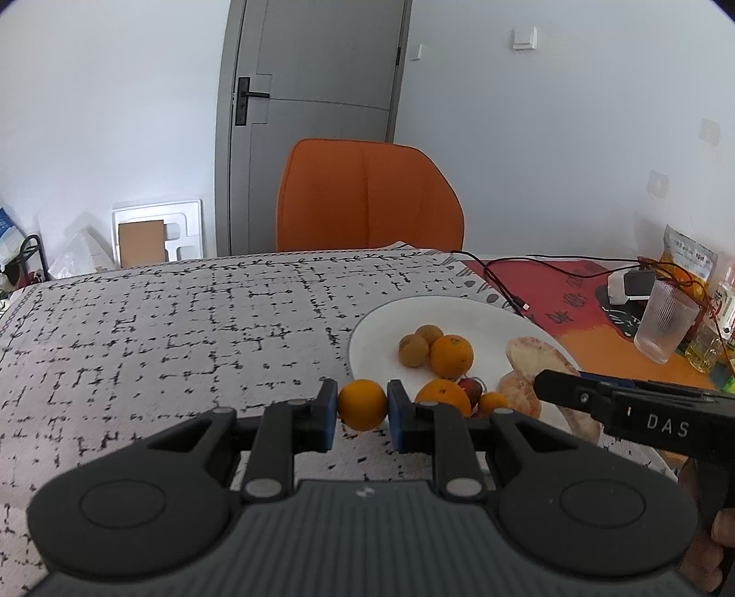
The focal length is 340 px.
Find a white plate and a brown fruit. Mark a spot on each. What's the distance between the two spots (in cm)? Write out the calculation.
White plate: pixel (488, 326), depth ≈ 32.3 cm
Brown fruit: pixel (412, 347), depth ≈ 28.2 cm
Difference in the image plane ≈ 8.4 cm
Depth difference = 32.3 - 28.2 = 4.1 cm
Total distance = sqrt(difference in the image plane^2 + depth difference^2) = sqrt(8.4^2 + 4.1^2) = 9.3 cm
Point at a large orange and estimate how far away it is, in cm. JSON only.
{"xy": [440, 390], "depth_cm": 21.7}
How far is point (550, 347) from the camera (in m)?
0.198
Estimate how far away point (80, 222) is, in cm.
118.8
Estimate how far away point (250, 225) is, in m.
1.573
